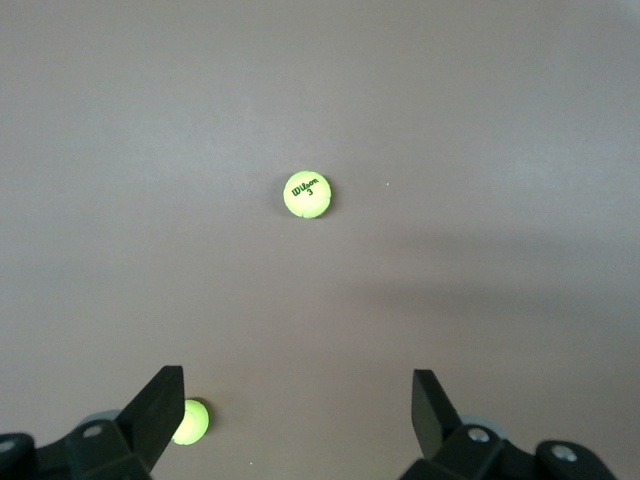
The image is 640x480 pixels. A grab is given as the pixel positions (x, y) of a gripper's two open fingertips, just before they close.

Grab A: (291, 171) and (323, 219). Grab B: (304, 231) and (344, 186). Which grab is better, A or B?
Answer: A

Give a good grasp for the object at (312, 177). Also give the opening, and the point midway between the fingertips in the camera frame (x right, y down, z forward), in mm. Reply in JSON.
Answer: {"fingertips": [[306, 165], [308, 223]], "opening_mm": 85, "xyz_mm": [-23, -73, 572]}

